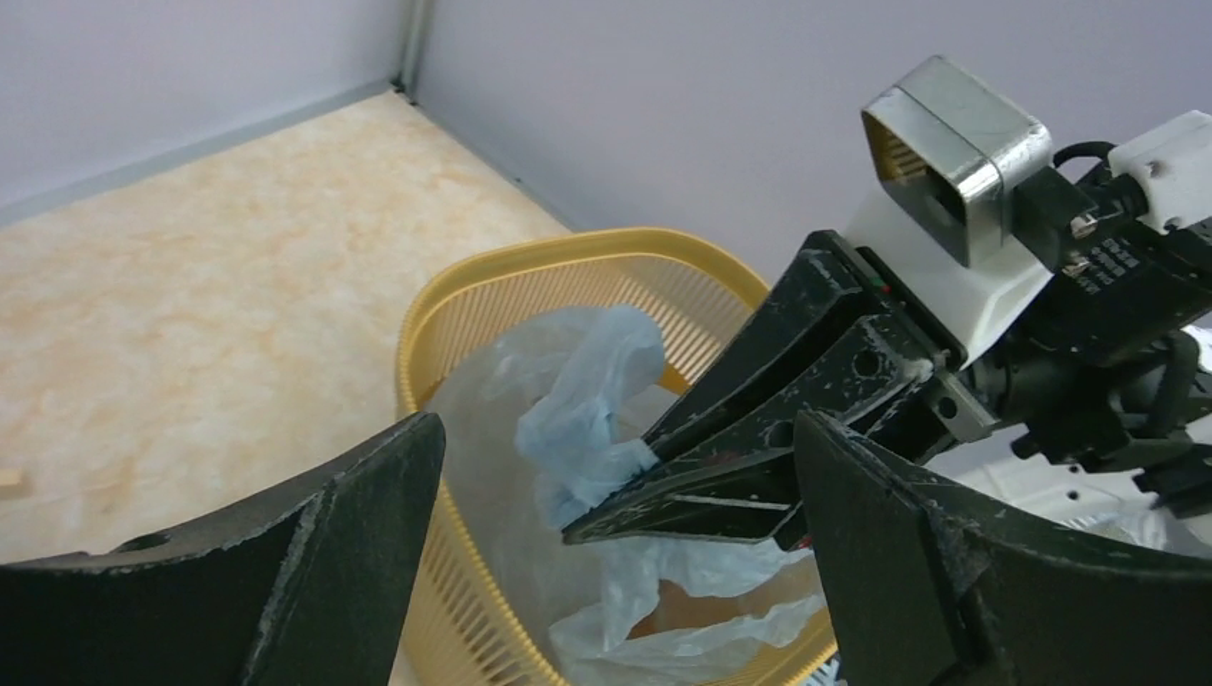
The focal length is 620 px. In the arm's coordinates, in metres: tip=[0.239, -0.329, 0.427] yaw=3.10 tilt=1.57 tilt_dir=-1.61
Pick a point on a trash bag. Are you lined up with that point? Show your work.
Trash bag: at (649, 610)
Spot straight below the gripper: (500, 579)
Gap right in the image ≈ 0.061 m
Gap up in the image ≈ -0.004 m
Image right, in the arm's axes = (cos(yaw), sin(yaw)) = (cos(3.10), sin(3.10)) = (-0.999, 0.042)
Image up, in the arm's axes = (-sin(yaw), cos(yaw)) = (-0.042, -0.999)
Move = gap right * image right + gap up * image up = 0.061 * (-0.999, 0.042) + (-0.004) * (-0.042, -0.999) = (-0.061, 0.007) m
Goal = tip + move = (0.239, -0.329) + (-0.061, 0.007) = (0.178, -0.322) m
Distance to move = sqrt((-0.061)^2 + 0.007^2) = 0.061 m
Lined up (within 0.02 m)? 0.061 >= 0.02, so no
